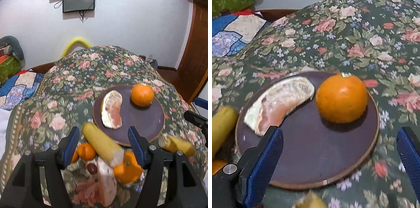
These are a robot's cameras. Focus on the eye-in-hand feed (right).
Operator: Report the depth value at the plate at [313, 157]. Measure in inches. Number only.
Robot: 8.8
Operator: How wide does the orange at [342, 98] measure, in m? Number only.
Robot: 0.065
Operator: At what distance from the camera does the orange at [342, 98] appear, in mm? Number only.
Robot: 230
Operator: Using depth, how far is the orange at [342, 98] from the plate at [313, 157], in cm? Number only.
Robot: 8.0
